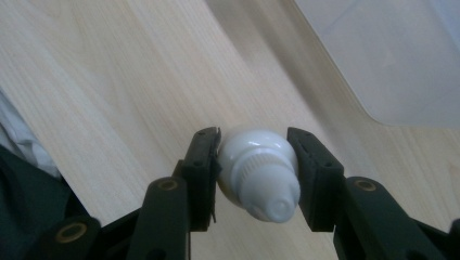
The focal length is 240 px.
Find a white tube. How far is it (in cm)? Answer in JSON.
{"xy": [258, 177], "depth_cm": 7.1}
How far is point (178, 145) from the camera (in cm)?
17.8
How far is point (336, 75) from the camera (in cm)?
18.0
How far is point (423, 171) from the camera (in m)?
0.187
